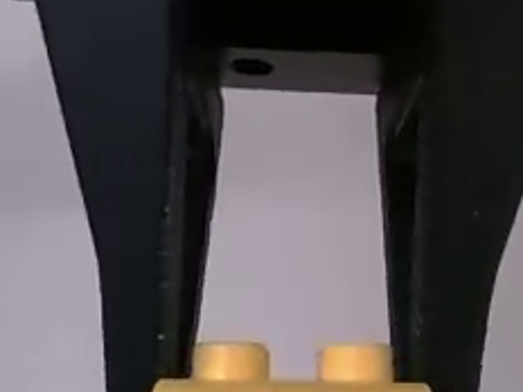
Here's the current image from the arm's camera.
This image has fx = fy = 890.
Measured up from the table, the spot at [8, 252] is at 0 millimetres.
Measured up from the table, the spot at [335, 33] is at 218 millimetres.
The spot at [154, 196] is 241 millimetres above the table.
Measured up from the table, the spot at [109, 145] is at 246 millimetres.
